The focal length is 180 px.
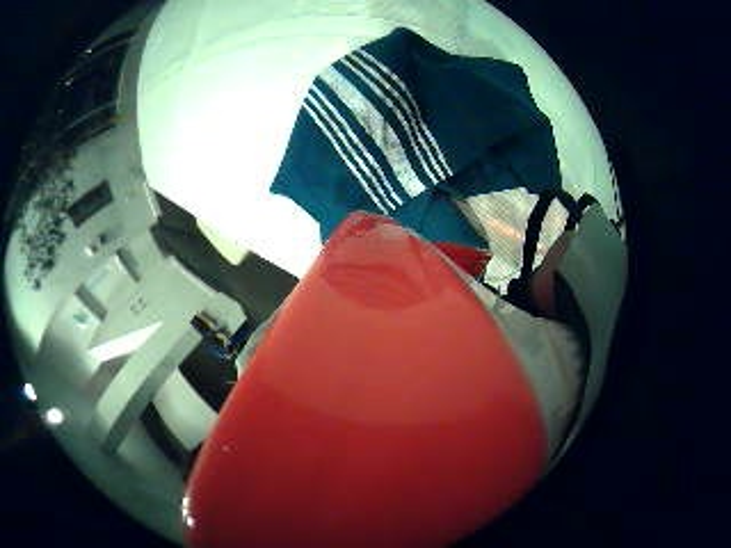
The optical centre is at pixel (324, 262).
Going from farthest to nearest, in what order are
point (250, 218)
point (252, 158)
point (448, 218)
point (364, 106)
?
point (250, 218)
point (252, 158)
point (448, 218)
point (364, 106)

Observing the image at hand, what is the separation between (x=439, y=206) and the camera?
0.145m

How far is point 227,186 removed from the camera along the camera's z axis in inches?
11.19

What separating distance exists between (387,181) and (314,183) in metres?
0.062

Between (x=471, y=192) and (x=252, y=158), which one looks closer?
(x=471, y=192)

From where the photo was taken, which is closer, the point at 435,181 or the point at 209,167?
the point at 435,181

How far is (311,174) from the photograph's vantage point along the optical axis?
0.143 meters

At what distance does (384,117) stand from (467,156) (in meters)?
0.065

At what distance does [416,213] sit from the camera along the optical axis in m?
0.149

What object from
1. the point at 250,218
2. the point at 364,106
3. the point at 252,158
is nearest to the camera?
the point at 364,106

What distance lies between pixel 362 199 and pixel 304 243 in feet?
0.514

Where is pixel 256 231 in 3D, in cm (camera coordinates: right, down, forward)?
(-13.0, -5.9, 32.9)

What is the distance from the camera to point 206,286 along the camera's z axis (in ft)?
9.200

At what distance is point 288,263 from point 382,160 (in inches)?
10.64

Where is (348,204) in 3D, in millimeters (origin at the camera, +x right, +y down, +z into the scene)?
(22, -52, 155)

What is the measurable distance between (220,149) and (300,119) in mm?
213

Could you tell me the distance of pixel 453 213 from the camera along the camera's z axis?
0.141m

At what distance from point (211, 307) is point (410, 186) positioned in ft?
10.623

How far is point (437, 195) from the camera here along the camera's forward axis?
0.469ft

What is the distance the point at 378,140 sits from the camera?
0.111m

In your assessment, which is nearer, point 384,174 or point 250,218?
point 384,174

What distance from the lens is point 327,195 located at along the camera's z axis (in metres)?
0.152

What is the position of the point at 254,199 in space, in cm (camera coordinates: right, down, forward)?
(-11.6, -10.5, 27.6)
